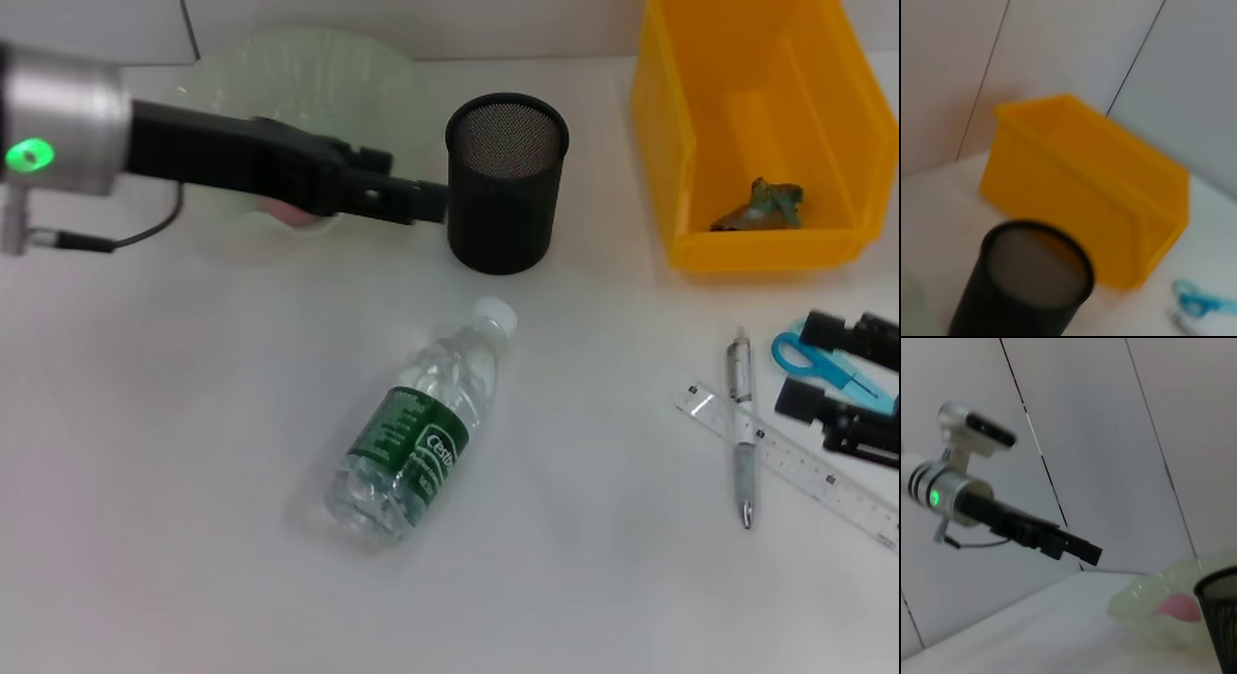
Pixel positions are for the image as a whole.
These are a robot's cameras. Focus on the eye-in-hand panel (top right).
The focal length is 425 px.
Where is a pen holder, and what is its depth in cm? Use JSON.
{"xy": [1025, 287], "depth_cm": 29.7}
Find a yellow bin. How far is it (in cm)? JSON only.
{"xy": [1093, 182], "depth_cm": 39.6}
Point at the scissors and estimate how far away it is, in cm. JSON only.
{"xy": [1212, 305], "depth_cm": 49.3}
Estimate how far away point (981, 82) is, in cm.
47.1
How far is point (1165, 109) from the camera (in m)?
0.819
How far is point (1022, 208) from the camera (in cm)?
45.6
